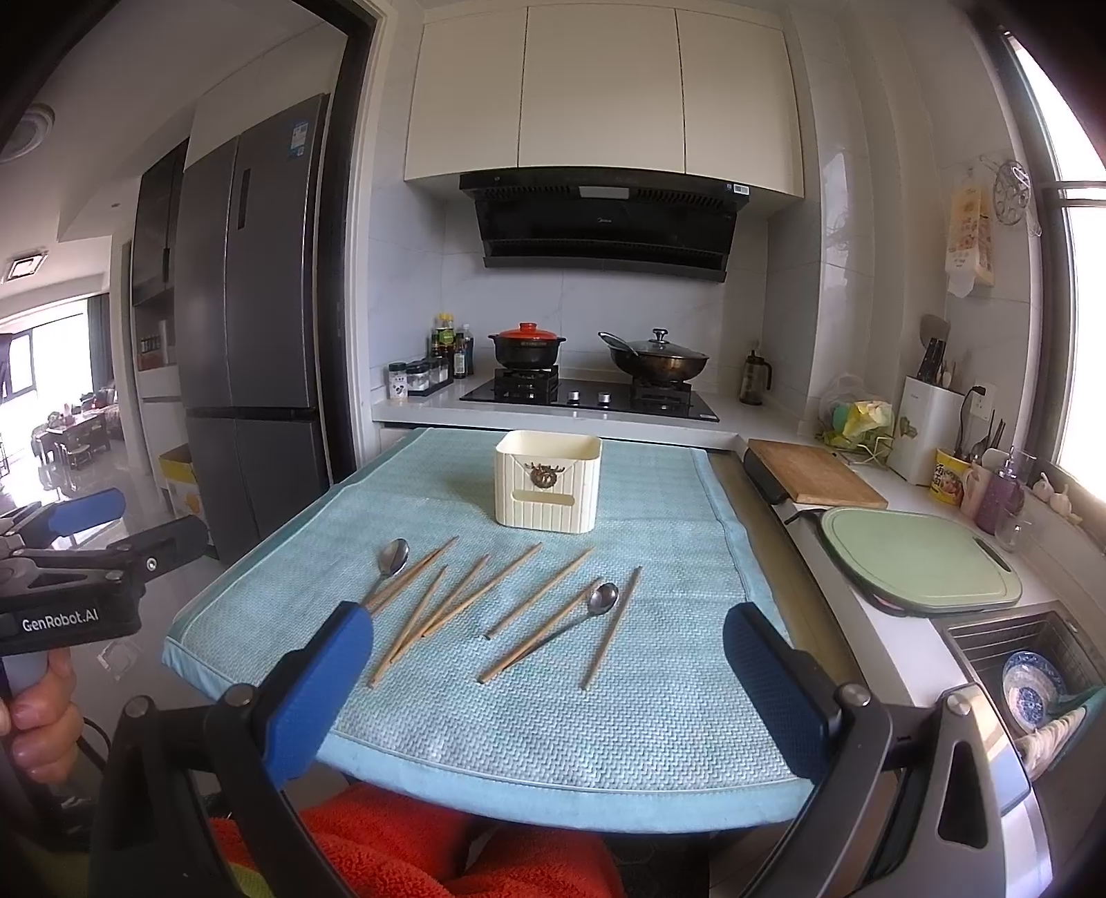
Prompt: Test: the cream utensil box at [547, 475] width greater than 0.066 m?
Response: Yes

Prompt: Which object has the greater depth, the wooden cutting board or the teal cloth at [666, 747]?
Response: The wooden cutting board

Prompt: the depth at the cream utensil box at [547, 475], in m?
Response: Roughly 0.637 m

